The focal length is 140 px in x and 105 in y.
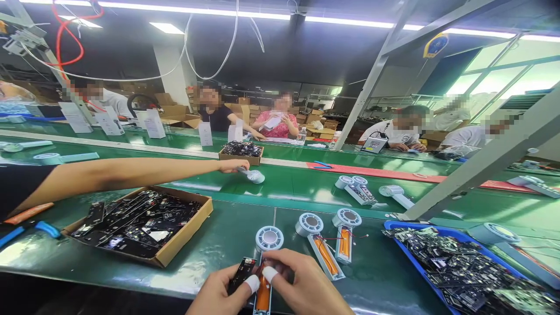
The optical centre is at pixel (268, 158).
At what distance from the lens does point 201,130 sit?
0.860 meters

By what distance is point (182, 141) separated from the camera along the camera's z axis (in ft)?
4.012

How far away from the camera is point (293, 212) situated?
0.431 metres

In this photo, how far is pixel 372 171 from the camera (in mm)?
769

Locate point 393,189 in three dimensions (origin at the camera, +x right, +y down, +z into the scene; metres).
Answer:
(0.509, 0.168, 0.559)

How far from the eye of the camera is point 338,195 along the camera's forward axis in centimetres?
59.1

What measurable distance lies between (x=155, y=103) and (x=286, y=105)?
4.114 ft

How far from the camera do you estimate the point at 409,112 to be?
1195 millimetres

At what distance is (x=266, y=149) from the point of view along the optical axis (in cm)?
124.2

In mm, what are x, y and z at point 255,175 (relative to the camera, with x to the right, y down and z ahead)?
(-52, 89, 539)

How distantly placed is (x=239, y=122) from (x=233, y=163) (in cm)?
48.7

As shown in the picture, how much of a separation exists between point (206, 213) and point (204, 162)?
190 mm

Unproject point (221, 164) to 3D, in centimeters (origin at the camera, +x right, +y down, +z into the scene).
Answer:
(-15.9, 2.7, 46.9)

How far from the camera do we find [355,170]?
760 millimetres

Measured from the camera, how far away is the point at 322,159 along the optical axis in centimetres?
120.8

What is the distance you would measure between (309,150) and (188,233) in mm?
1048

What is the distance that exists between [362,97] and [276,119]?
1.822 ft

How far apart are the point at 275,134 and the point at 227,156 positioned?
78.7cm
